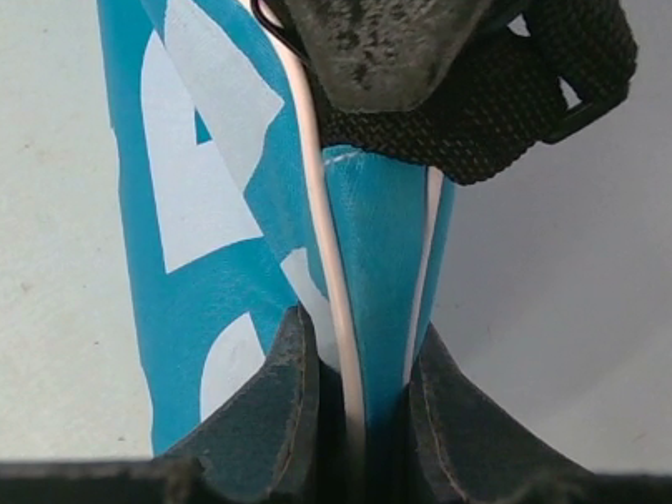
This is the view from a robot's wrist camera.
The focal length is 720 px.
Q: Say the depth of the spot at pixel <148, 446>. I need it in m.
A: 0.31
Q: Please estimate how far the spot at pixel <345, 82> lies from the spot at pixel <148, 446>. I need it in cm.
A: 26
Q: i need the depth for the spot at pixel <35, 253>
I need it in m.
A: 0.31
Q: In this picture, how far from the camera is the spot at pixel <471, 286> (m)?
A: 0.33
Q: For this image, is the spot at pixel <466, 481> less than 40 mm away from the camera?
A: No.
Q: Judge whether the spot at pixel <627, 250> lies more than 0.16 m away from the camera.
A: Yes.
